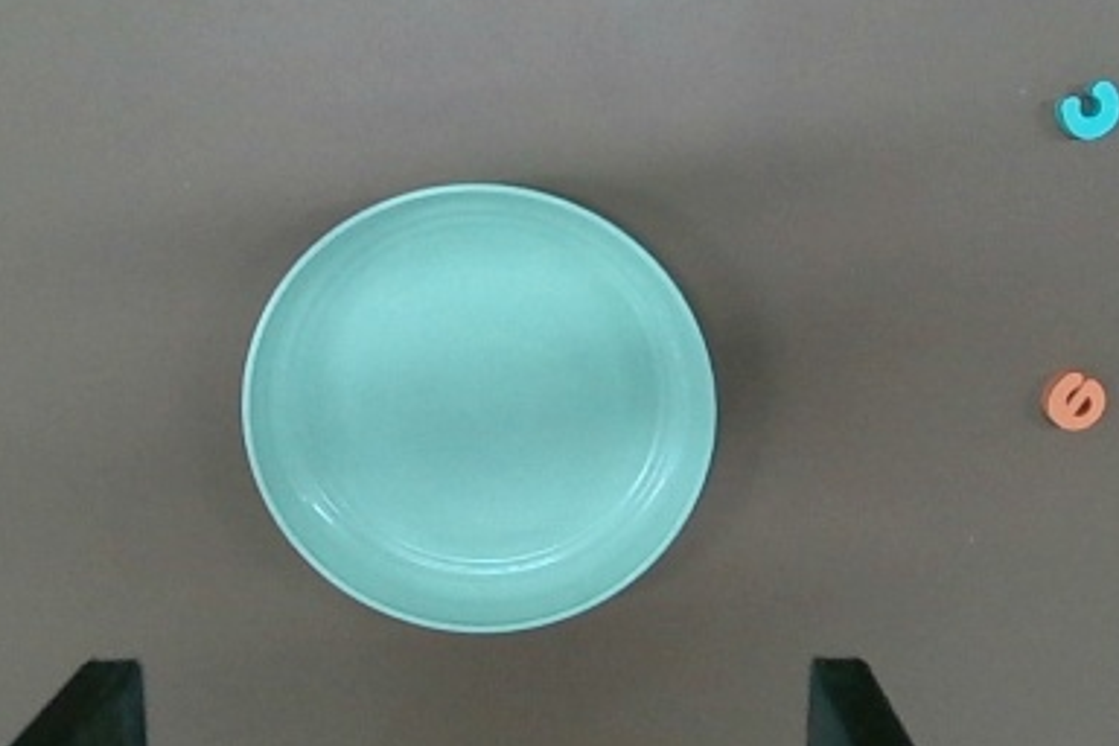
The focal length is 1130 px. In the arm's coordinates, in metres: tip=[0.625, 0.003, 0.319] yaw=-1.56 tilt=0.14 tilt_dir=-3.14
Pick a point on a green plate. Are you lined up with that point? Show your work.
Green plate: pixel (482, 409)
Spot straight below the gripper: (526, 232)
Gap right in the image ≈ -0.021 m
Gap up in the image ≈ -0.079 m
Image right, in the arm's axes = (cos(yaw), sin(yaw)) = (cos(-1.56), sin(-1.56)) = (0.011, -1.000)
Image up, in the arm's axes = (-sin(yaw), cos(yaw)) = (1.000, 0.011)
Move = gap right × image right + gap up × image up = -0.021 × (0.011, -1.000) + (-0.079) × (1.000, 0.011) = (-0.079, 0.020) m
New position = tip + move = (0.625, 0.003) + (-0.079, 0.020) = (0.546, 0.023) m
Distance to move = √((-0.079)² + 0.020²) = 0.081 m
Lined up (within 0.02 m)? 0.081 ≥ 0.02, so no
